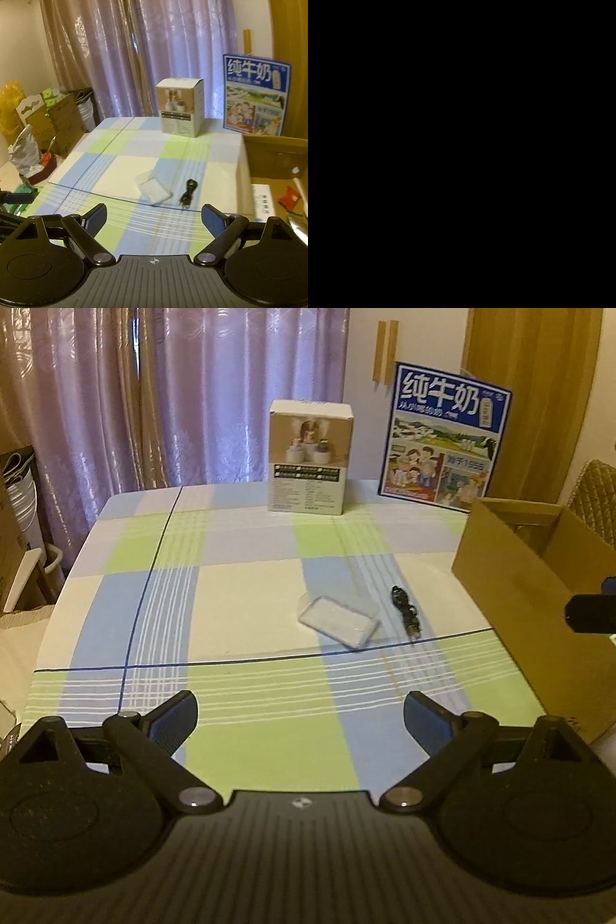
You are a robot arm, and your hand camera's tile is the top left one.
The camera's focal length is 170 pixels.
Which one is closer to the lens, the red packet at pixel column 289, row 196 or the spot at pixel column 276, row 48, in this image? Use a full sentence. When the red packet at pixel column 289, row 196 and the spot at pixel column 276, row 48 are compared by distance to the camera, the closer is the red packet at pixel column 289, row 196.
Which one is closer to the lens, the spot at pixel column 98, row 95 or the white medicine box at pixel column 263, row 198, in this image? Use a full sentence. When the spot at pixel column 98, row 95 and the white medicine box at pixel column 263, row 198 are compared by distance to the camera, the closer is the white medicine box at pixel column 263, row 198.
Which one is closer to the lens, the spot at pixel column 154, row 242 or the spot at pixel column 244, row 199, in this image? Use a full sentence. When the spot at pixel column 154, row 242 and the spot at pixel column 244, row 199 are compared by distance to the camera, the closer is the spot at pixel column 244, row 199.
